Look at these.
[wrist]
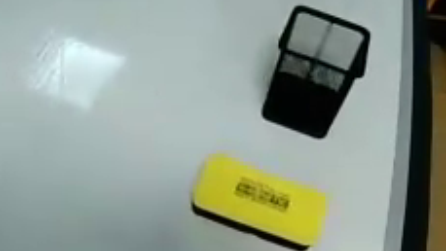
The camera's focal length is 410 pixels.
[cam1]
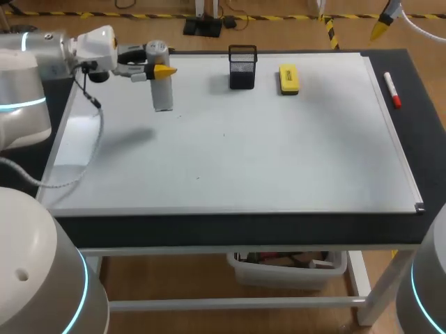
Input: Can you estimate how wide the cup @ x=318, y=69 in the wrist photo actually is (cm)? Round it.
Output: 7
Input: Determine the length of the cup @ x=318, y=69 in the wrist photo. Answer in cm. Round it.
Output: 12
